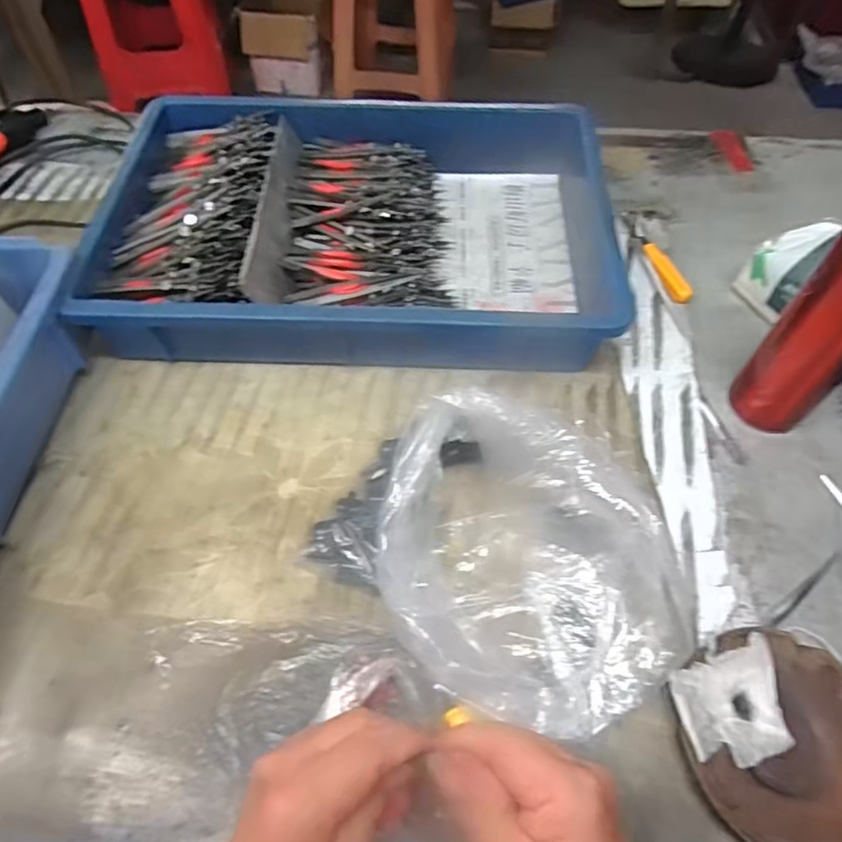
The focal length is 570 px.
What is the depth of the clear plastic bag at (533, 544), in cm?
33.9
